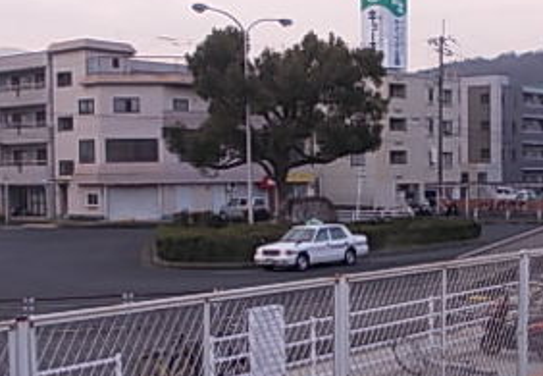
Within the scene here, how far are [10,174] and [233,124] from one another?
32195mm

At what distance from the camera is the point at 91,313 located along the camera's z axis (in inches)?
199

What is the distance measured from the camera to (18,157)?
241 ft

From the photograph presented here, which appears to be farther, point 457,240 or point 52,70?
point 52,70

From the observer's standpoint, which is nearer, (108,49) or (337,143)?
(337,143)

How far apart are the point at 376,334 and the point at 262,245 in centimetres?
2966

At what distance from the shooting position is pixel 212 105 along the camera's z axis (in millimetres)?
46452

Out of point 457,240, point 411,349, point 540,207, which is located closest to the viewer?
point 411,349

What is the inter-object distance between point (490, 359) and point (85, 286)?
74.1 feet

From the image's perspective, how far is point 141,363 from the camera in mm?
6389

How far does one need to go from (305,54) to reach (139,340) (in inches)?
1587

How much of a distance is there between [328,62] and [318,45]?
4.05ft

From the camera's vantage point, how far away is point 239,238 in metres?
37.2

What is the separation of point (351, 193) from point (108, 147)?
19223 millimetres

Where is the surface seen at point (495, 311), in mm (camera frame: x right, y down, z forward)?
(1761, 967, 7836)

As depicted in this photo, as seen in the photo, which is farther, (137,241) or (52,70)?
(52,70)

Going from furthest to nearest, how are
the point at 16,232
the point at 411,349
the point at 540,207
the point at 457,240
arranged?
the point at 540,207 → the point at 16,232 → the point at 457,240 → the point at 411,349

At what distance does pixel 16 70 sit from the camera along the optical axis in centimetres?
7366

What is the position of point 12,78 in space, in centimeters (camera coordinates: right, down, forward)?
(-1830, -774, 7404)

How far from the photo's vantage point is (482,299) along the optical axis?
7756 mm

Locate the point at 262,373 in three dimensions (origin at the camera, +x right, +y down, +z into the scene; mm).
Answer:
(-55, 1182, 6459)

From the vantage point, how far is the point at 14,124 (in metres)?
73.9

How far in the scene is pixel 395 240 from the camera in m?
42.7
